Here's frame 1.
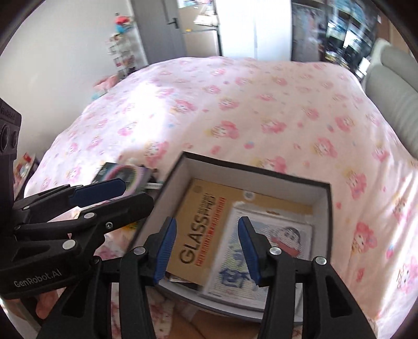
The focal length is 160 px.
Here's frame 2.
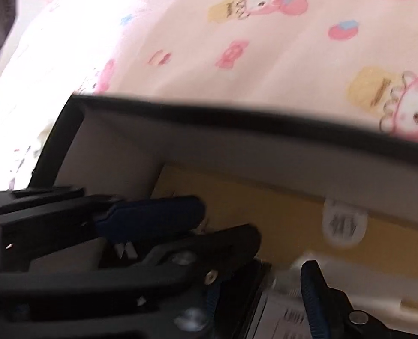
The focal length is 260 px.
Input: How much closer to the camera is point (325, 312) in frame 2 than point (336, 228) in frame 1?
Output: 18.2cm
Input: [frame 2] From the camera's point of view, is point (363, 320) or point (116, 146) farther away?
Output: Point (116, 146)
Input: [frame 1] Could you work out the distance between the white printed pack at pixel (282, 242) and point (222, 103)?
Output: About 51.4cm
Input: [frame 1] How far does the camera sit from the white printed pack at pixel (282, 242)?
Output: About 24.9cm
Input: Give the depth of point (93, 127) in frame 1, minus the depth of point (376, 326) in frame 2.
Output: 55.2cm
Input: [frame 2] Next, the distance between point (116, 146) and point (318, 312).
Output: About 13.7cm
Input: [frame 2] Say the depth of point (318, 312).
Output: About 7.5cm
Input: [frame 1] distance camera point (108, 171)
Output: About 39.3cm
